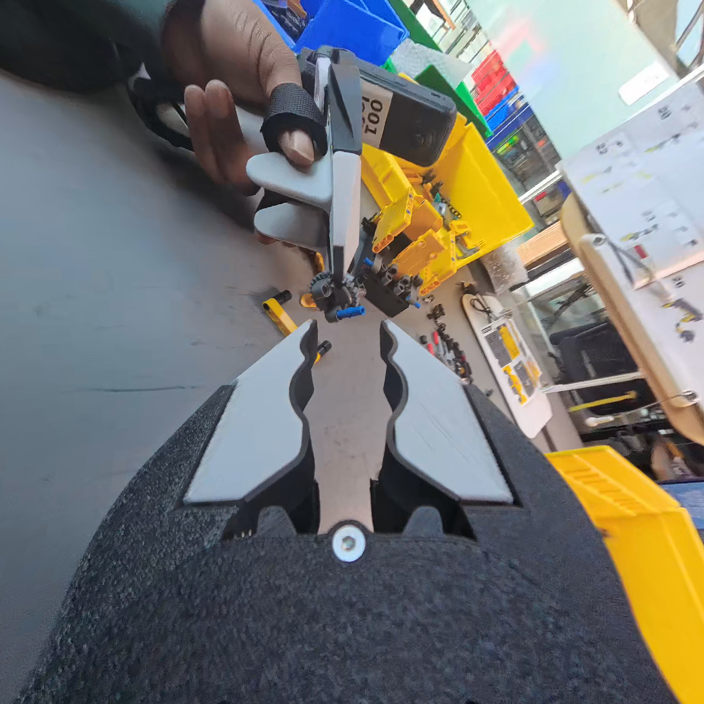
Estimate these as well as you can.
spatial distance the instruction sheet seen at (510, 362) to the gear assembly seen at (331, 293) (cm): 38.5
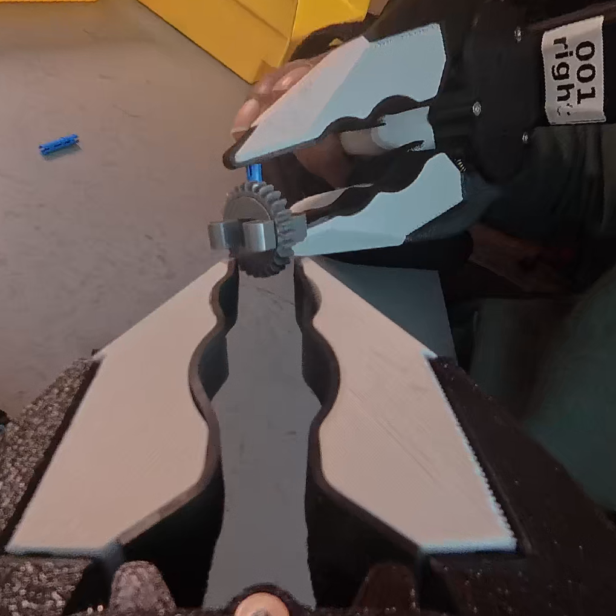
spatial distance the point at (214, 599) to the point at (202, 347) (cm): 11.6
